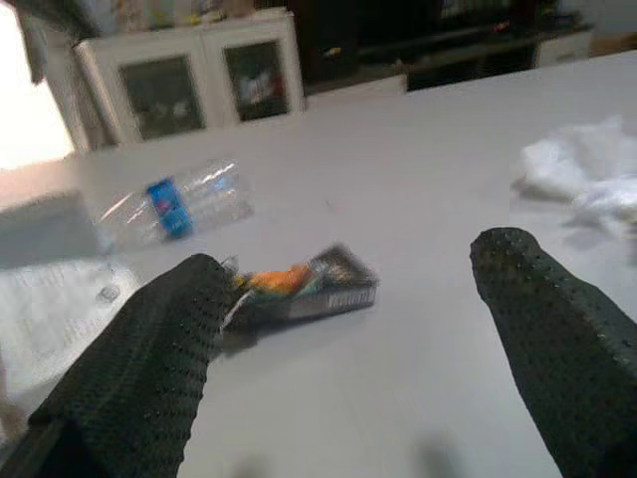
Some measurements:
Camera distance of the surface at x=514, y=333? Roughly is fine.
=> around 8 cm
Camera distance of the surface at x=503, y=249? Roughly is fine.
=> around 9 cm
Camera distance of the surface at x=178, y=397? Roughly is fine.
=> around 7 cm
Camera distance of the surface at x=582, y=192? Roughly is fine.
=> around 29 cm
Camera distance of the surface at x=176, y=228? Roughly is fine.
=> around 35 cm
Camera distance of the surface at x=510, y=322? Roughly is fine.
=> around 8 cm
